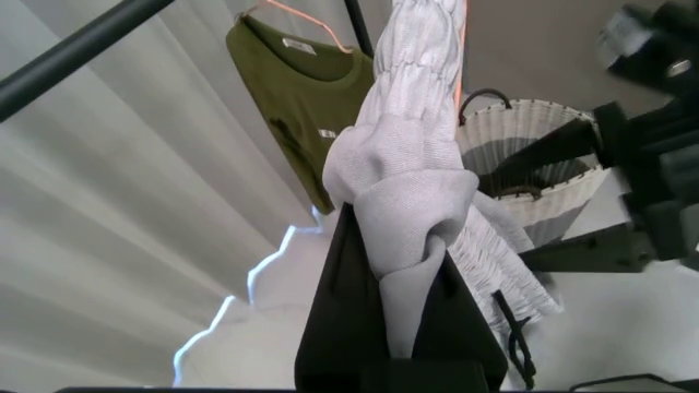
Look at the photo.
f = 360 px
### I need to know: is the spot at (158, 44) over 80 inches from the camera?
No

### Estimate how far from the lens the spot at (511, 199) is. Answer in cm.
The depth is 83 centimetres.

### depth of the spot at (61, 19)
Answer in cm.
Close to 77 centimetres.

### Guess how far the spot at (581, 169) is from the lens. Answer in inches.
39 inches or so.

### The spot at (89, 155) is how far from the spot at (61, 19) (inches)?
They're about 13 inches apart.

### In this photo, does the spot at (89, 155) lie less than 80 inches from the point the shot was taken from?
Yes

